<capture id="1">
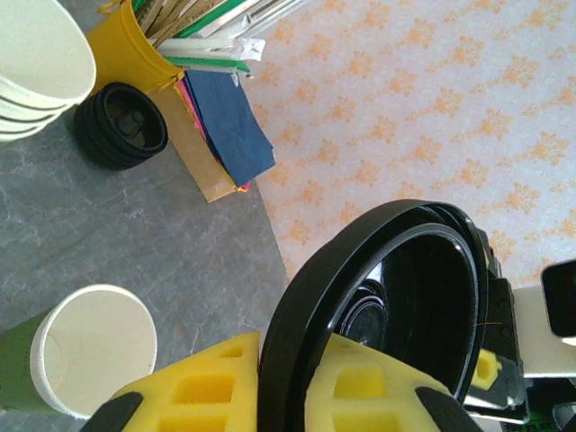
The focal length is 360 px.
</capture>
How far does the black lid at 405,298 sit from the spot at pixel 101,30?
44.9 centimeters.

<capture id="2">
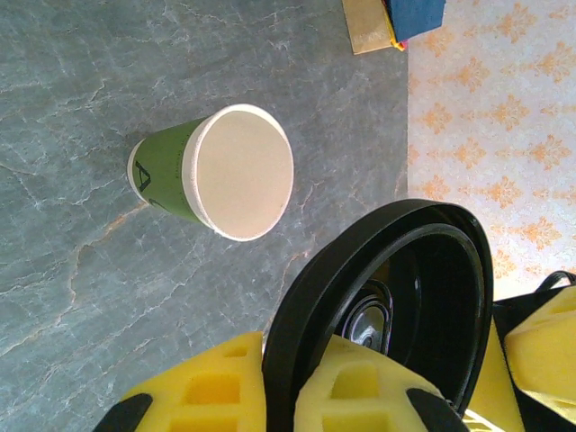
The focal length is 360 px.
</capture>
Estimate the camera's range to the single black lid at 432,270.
13.0 centimeters.

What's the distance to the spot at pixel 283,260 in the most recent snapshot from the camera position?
43.7 centimeters.

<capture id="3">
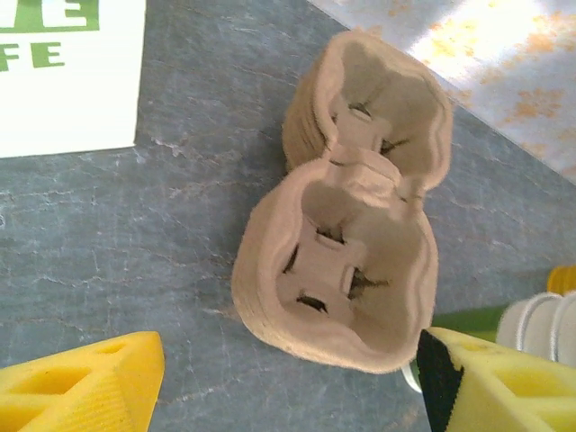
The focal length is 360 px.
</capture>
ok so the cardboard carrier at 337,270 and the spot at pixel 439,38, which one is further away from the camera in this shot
The spot at pixel 439,38.

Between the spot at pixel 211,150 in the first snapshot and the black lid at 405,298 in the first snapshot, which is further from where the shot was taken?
The spot at pixel 211,150 in the first snapshot.

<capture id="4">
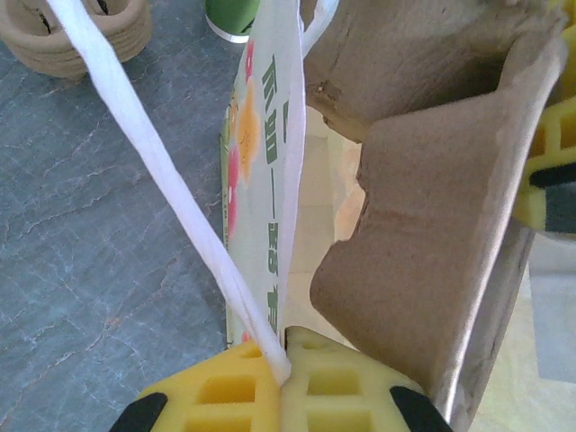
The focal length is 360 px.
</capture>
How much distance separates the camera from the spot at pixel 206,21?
35.0 centimeters.

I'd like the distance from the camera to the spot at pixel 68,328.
27.8 centimeters.

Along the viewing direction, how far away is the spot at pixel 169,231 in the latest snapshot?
30.9 centimeters.

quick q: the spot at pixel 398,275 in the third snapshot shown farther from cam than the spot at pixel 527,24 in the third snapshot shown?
No.

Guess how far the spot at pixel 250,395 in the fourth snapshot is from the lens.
6.9 centimeters.

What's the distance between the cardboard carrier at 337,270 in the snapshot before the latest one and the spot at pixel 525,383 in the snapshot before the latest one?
15.9 centimeters.

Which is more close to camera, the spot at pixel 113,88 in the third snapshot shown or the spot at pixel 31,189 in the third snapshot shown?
The spot at pixel 113,88 in the third snapshot shown.

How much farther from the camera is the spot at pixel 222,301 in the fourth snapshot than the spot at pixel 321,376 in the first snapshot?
24.5 centimeters.

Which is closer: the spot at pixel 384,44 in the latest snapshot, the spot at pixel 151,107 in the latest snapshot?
The spot at pixel 384,44 in the latest snapshot.

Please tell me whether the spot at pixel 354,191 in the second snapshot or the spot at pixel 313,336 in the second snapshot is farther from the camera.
The spot at pixel 354,191 in the second snapshot.

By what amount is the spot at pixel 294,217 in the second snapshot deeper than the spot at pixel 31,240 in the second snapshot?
20.8 centimeters.

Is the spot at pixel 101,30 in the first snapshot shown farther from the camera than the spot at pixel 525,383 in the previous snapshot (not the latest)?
Yes.

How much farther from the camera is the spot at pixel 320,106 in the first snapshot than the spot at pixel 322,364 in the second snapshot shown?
68.4 centimeters.

